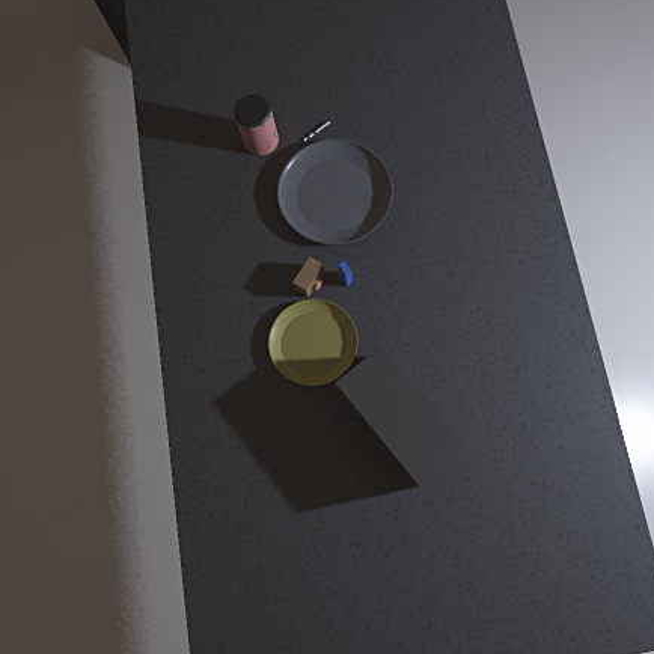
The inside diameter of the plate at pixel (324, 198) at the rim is 24 cm.
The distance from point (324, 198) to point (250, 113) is 22 cm.
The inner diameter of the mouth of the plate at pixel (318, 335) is 17 cm.
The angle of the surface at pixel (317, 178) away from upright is 90°.
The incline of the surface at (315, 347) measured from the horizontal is 0°.
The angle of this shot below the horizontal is 74°.
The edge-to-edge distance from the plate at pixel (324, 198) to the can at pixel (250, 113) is 5 cm.
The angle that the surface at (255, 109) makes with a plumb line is 90°.
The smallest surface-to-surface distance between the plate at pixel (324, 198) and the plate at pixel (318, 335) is 12 cm.
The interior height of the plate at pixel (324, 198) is 2 cm.
